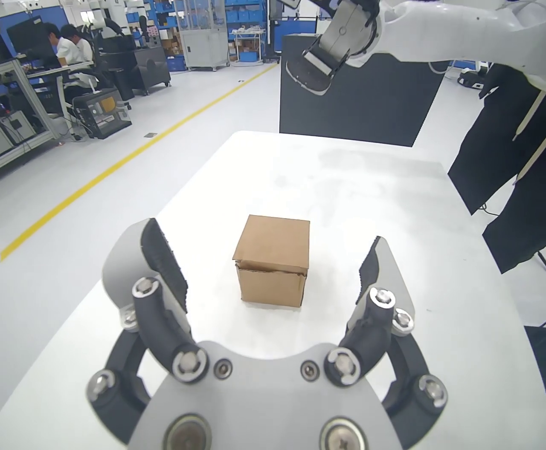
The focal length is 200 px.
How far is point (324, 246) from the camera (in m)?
0.34
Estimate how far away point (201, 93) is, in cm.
339.6
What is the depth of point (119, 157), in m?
1.89
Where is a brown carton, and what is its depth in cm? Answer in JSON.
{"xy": [271, 252], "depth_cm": 22.6}
